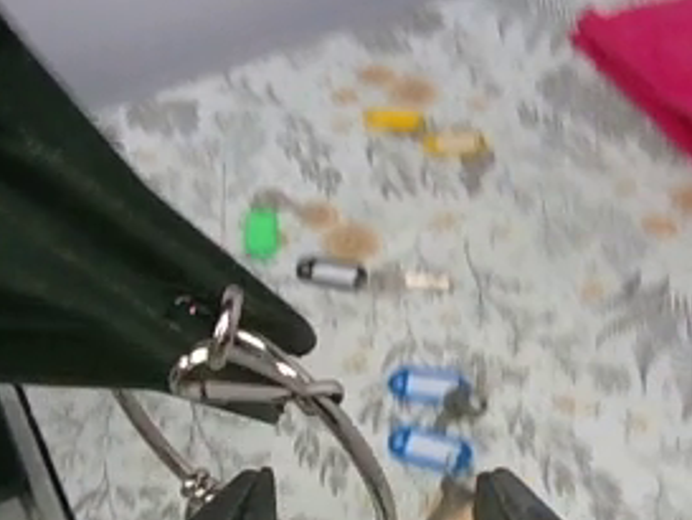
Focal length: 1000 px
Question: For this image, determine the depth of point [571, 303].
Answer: 62.7 cm.

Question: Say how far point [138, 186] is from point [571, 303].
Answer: 48.0 cm.

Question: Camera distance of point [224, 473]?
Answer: 55.1 cm.

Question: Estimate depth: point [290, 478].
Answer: 54.4 cm.

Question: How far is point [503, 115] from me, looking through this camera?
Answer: 77.7 cm.

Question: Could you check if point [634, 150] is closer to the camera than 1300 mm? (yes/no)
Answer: Yes.

